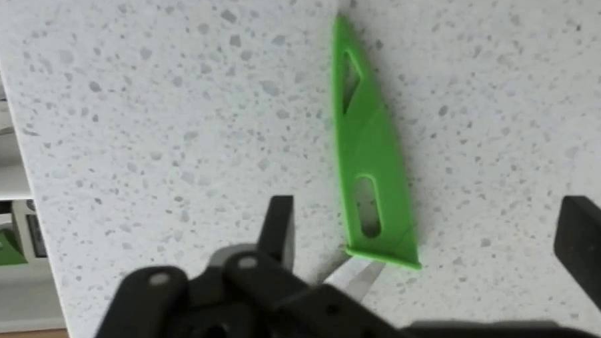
- Tell me the distance from the viewpoint to the surface at (424, 35). Use cm.
= 17.1
- How far does the green knife sheath at (376, 145) lie from the point of view of this shot, in cm?
= 18.0
- How far from the camera would you say the surface at (316, 149) is, in cm?
= 18.5
- Can you see whether the surface at (353, 333) or the surface at (90, 75) is farther from the camera?
= surface at (90, 75)
- what is distance of the surface at (494, 317) to the camera
Use cm.
= 21.8
- Would the surface at (120, 83) be farther from the viewpoint than the surface at (502, 331)?
= yep
